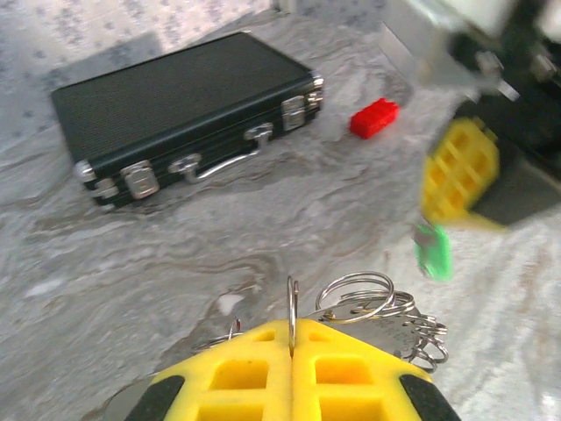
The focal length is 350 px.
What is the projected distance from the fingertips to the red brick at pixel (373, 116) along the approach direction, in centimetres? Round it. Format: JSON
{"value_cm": 38}
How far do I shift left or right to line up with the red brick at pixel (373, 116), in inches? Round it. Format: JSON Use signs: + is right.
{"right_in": 4}
